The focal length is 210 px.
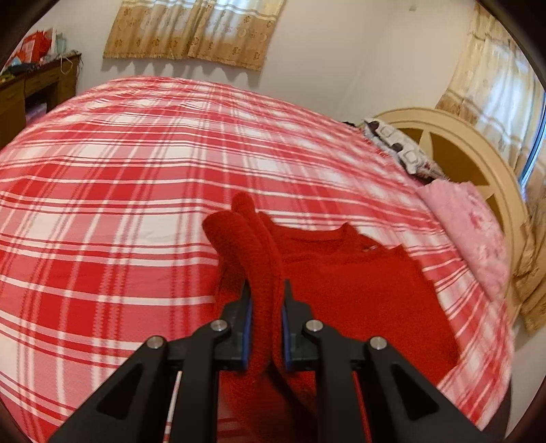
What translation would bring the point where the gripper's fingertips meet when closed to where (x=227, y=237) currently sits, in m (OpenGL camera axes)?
(-0.023, 0.032, 0.008)

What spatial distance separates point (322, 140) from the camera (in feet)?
2.124

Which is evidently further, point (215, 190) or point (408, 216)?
point (408, 216)

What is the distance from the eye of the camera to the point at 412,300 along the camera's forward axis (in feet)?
0.770

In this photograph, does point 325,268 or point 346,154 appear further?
point 346,154

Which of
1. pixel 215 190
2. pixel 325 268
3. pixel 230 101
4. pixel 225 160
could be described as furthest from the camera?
pixel 230 101

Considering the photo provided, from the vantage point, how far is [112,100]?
0.411m

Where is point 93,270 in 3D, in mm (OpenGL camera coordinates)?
(-167, -36, -146)

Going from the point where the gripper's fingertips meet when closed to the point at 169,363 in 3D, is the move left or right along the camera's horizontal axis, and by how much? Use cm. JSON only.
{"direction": "left", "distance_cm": 3.6}

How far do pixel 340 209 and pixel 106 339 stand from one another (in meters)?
0.381

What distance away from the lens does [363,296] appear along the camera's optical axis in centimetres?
21.8

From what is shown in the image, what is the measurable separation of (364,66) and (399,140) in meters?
1.305

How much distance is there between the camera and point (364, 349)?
0.215 feet

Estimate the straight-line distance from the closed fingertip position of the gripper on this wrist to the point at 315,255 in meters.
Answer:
0.126

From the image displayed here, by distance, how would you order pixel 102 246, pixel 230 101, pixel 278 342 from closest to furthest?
pixel 278 342, pixel 102 246, pixel 230 101

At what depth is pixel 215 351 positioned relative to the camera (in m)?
0.067

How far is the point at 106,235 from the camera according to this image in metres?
0.175

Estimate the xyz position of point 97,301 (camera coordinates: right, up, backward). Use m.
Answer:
(-0.150, -0.061, -0.130)

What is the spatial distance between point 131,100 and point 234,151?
430 mm

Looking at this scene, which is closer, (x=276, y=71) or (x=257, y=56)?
(x=257, y=56)

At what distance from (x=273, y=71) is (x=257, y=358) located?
2.126 m

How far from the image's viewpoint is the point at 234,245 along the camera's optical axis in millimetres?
119

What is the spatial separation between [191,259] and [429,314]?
33.3cm

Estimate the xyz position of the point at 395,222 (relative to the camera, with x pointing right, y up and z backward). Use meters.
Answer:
(0.305, 0.025, -0.425)

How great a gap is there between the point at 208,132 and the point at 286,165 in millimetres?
185

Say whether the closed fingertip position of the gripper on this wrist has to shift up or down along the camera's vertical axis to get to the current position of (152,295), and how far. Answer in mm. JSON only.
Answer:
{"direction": "down", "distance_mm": 21}

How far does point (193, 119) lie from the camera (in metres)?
0.430
